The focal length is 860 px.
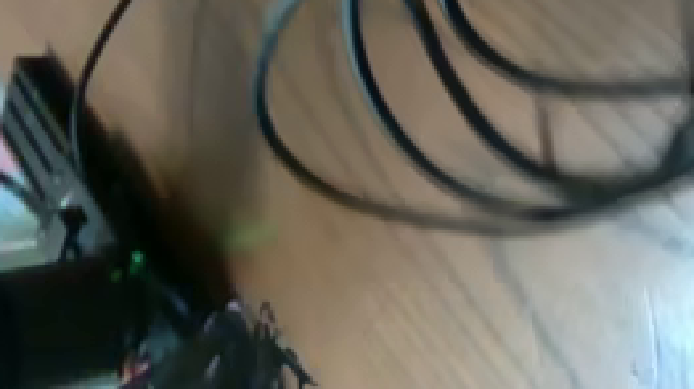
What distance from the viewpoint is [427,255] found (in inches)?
13.60

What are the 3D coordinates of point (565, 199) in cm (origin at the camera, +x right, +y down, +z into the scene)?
(7.5, 0.2, 28.8)

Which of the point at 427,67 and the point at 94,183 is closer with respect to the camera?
the point at 427,67

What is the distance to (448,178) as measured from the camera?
33.1 centimetres

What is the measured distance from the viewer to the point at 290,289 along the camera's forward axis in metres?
0.421

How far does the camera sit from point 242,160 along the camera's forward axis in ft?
1.448

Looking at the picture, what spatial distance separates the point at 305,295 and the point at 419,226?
0.085 metres

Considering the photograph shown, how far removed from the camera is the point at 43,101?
57.9 centimetres

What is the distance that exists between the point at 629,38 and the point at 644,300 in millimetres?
84

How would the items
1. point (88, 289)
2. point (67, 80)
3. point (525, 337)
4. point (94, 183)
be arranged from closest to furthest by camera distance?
point (525, 337) → point (88, 289) → point (94, 183) → point (67, 80)

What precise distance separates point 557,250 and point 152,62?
29.1 cm

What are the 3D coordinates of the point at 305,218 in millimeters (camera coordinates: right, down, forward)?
(-16, 10, 406)

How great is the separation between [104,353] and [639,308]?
28.7cm

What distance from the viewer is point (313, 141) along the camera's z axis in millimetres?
395

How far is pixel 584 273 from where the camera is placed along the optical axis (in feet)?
0.939

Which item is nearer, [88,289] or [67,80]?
[88,289]

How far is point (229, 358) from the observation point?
93 mm

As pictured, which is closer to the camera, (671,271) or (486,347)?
(671,271)

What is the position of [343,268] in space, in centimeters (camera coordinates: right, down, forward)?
(0.0, 3.1, 38.9)

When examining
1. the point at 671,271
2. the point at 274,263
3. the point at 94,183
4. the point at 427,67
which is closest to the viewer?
the point at 671,271

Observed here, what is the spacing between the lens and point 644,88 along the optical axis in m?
0.258

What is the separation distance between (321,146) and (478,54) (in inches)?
4.01

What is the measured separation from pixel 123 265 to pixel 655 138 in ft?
1.011
